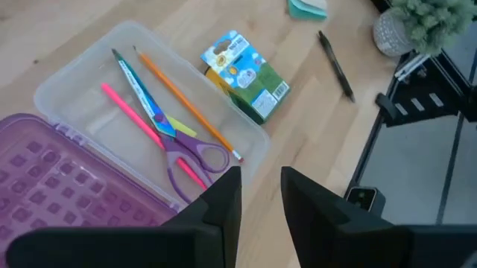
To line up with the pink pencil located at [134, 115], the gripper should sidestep left.
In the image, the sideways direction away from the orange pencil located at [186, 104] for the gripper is right.
